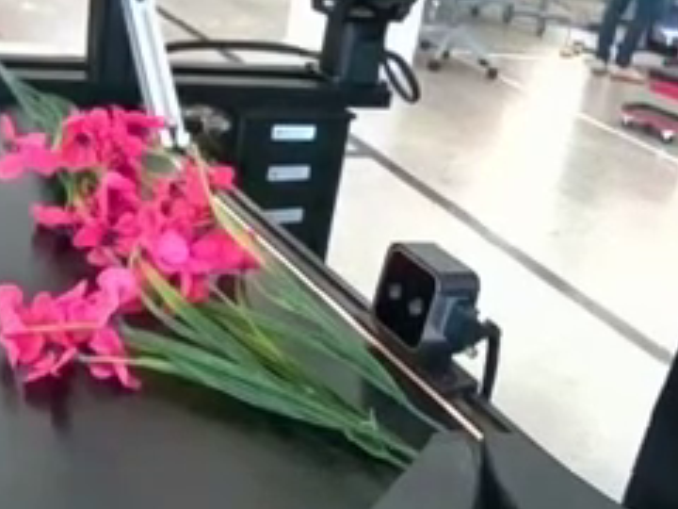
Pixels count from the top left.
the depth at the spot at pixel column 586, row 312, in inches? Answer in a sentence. The distance from the camera to the spot at pixel column 586, row 312 is 109.7 in.
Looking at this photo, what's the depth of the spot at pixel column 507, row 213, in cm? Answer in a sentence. From where the picture was taken, the spot at pixel column 507, row 213 is about 344.9 cm away.
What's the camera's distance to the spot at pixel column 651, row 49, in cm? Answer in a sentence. The distance from the camera to the spot at pixel column 651, row 49 is 535.2 cm.
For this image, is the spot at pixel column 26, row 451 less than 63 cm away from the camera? yes
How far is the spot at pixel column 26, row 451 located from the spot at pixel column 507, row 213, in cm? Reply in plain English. Straight-line distance, the spot at pixel column 26, row 451 to the spot at pixel column 507, row 213: 318.8 cm.
